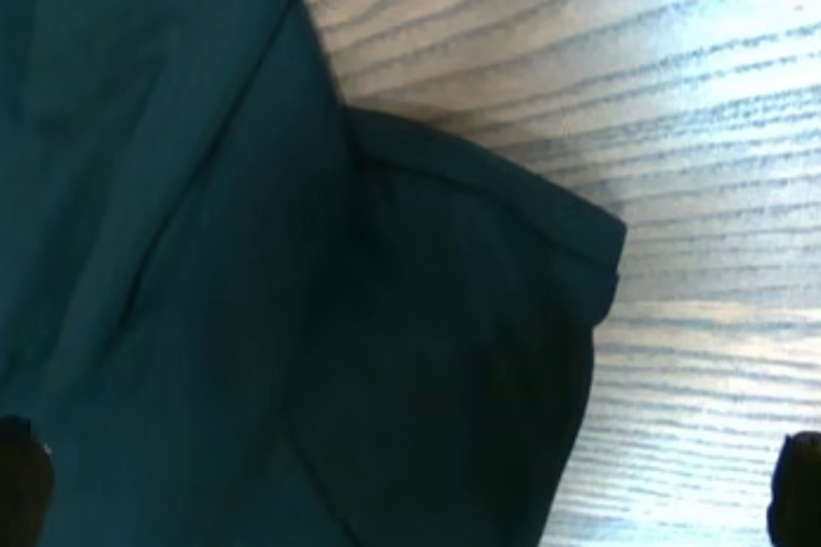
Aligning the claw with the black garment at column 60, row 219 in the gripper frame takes 4.4 inches to the left and 1.7 inches down.
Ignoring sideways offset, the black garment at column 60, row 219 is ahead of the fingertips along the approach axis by 5.7 inches.
